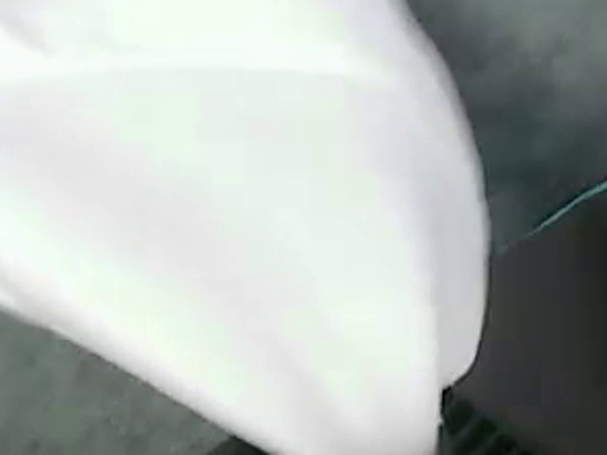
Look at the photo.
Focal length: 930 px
Operator: depth from camera for the spot at pixel (387, 371)
Use centimeters. Answer in a sentence.
Robot: It's about 12.4 cm away.
Operator: depth from camera for the spot at pixel (157, 445)
Use centimeters. Answer in a sentence.
Robot: It's about 30.6 cm away.
Operator: depth from camera for the spot at pixel (344, 311)
Use centimeters. Answer in a sentence.
Robot: It's about 12.9 cm away.
Operator: depth from camera for the spot at pixel (7, 324)
Use centimeters. Answer in a sentence.
Robot: It's about 29.5 cm away.
Operator: depth from camera for the spot at pixel (48, 449)
Use centimeters. Answer in a sentence.
Robot: It's about 29.8 cm away.
Operator: depth from camera for the spot at pixel (295, 394)
Use centimeters. Answer in a sentence.
Robot: It's about 12.3 cm away.
Operator: What's the depth to the spot at pixel (132, 388)? Use centimeters. Tell me briefly.
Robot: Around 30.4 cm.
